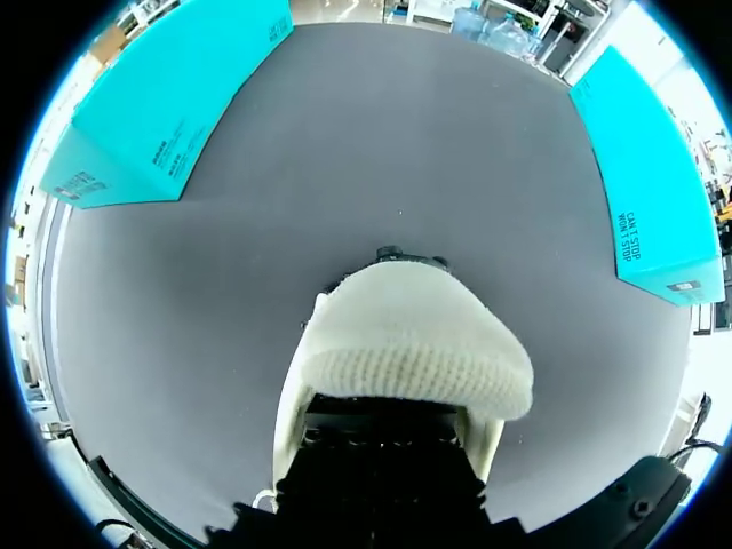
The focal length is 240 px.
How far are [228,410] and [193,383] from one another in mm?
36

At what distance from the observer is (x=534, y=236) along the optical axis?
15.8 cm

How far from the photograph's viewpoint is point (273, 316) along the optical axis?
14.1 cm

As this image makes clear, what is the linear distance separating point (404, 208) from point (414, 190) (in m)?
0.02

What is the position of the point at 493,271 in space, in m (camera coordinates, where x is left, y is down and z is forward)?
(-0.076, -0.007, 0.153)

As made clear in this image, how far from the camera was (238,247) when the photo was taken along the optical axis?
5.69 inches

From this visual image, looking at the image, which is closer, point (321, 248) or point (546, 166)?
point (321, 248)

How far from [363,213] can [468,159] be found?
0.10 metres

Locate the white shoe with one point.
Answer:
(411, 336)

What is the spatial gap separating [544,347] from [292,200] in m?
0.21

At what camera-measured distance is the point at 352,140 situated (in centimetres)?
15.8

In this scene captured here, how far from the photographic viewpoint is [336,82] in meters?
0.17

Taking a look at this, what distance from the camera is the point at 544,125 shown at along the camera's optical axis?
17.6cm

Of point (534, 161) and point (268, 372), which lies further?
point (534, 161)

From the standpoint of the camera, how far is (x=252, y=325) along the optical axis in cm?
14.0

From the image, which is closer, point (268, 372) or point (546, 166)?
point (268, 372)

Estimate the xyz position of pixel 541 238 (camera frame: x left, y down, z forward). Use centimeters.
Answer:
(-12.6, -3.4, 15.8)

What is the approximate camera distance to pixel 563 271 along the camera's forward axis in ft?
0.52
